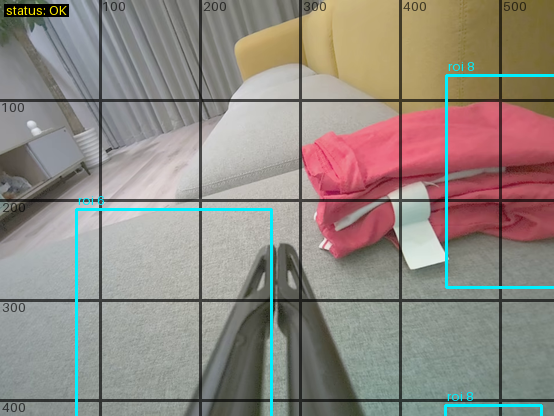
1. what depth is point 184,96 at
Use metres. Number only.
3.50
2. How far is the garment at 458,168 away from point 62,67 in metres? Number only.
4.32
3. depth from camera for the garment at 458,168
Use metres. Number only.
0.20
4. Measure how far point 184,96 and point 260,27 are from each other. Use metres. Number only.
1.15
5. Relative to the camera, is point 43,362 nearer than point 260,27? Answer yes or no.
Yes.
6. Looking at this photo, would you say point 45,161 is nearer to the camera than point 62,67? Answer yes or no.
Yes.
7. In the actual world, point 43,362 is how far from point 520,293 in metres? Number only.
0.34
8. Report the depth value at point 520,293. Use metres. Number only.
0.16
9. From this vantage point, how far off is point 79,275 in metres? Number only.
0.32
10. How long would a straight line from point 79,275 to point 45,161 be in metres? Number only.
2.66
